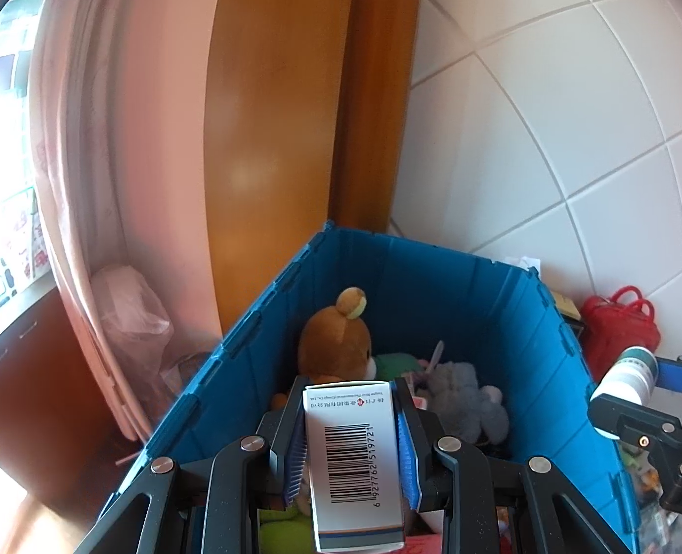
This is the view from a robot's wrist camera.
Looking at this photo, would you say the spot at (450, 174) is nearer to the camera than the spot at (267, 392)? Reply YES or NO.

NO

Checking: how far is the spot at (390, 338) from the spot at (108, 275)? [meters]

0.969 meters

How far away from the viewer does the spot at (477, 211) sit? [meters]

0.667 meters

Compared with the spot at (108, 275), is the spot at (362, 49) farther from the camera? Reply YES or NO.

NO

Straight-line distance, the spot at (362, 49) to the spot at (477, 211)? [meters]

0.449 meters

